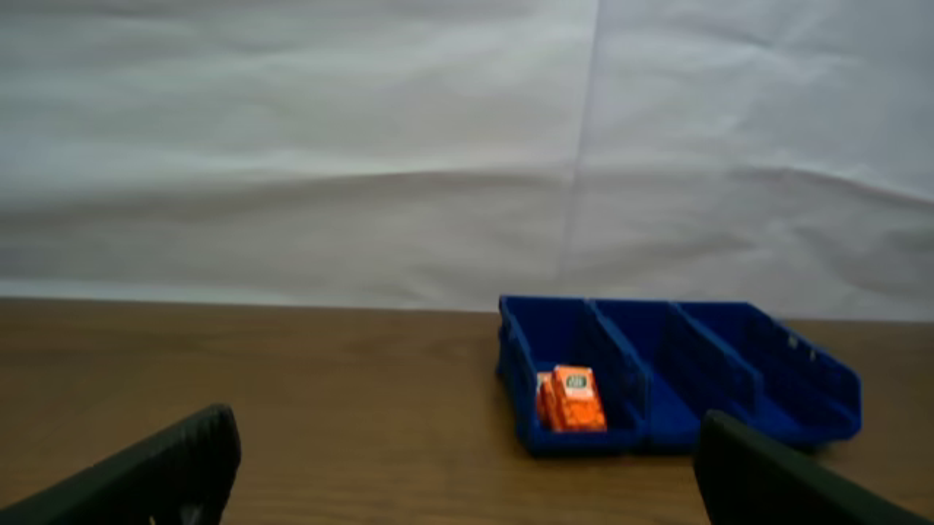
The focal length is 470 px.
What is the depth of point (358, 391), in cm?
46.2
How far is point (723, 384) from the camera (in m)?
0.43
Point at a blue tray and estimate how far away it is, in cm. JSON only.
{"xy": [686, 358], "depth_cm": 48.4}
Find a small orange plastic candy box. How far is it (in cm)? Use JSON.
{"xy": [578, 407], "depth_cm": 40.4}
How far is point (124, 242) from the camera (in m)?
0.57
